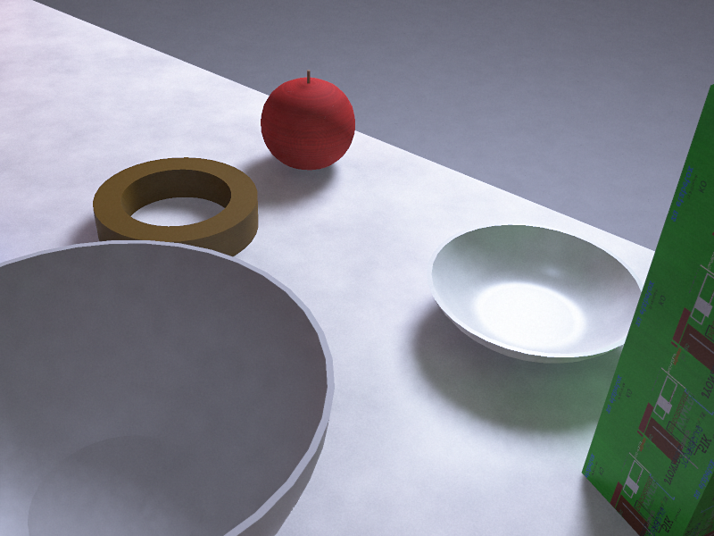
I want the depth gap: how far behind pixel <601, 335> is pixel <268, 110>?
about 0.13 metres
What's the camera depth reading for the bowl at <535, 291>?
about 0.51 metres
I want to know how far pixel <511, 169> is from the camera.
about 1.99 metres
